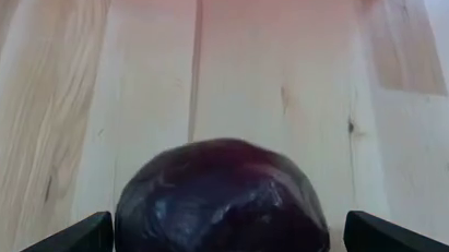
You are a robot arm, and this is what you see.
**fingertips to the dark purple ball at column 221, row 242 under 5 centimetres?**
yes

